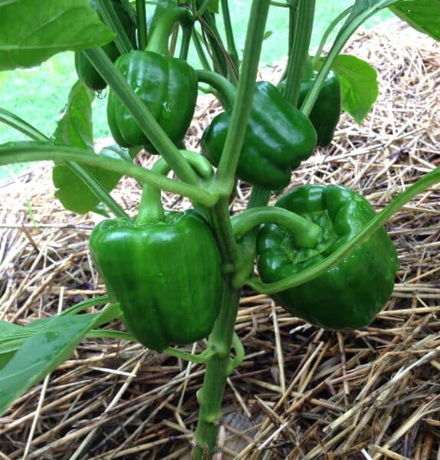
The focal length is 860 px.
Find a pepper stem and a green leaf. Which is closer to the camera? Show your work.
Pepper stem: pixel (149, 207), depth ≈ 54.8 cm
Green leaf: pixel (81, 138), depth ≈ 73.9 cm
Depths: 54.8 < 73.9
Closer: pepper stem
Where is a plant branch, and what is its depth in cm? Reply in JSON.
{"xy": [142, 115], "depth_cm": 49.0}
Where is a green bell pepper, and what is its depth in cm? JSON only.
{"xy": [160, 274], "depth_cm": 52.8}
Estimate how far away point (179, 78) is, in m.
0.55
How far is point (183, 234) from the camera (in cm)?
52.8
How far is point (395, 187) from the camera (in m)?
0.90
